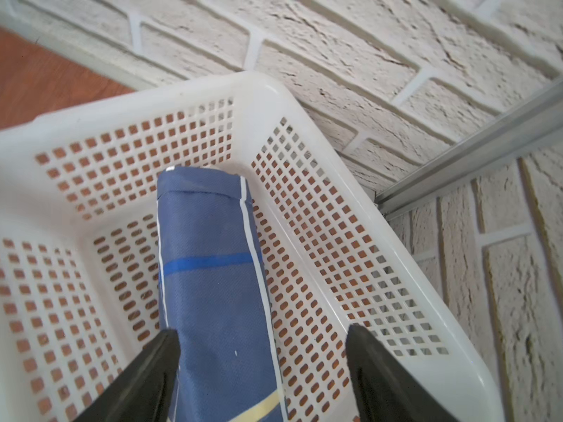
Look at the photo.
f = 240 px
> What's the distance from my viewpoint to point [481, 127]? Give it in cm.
26.5 centimeters.
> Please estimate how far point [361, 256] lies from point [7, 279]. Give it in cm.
26.6 centimeters.
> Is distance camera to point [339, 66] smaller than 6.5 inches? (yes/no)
No.
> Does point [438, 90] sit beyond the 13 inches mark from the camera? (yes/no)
No.
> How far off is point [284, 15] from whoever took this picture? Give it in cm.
21.7 centimeters.
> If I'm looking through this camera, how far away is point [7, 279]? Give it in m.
0.137 meters.
